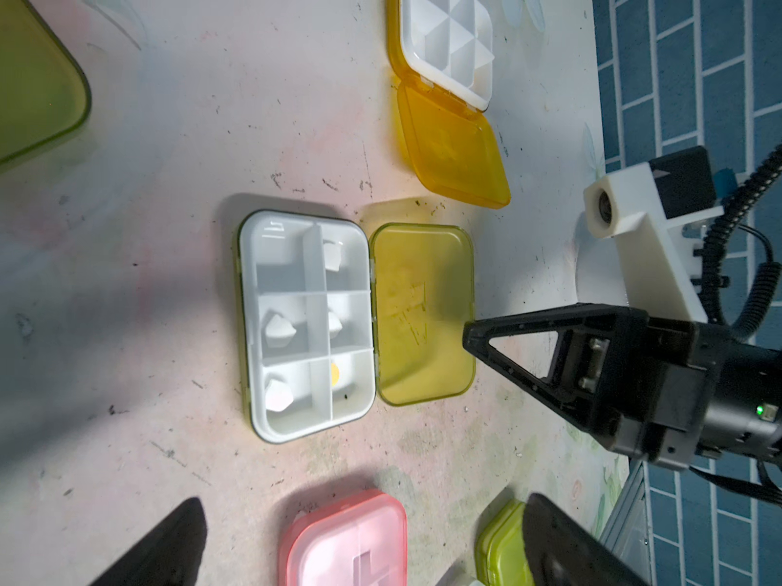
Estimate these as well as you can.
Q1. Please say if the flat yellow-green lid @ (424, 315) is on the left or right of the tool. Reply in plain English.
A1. To center on the flat yellow-green lid @ (424, 315), the arm must translate right.

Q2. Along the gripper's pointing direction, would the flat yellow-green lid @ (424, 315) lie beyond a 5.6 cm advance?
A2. Yes

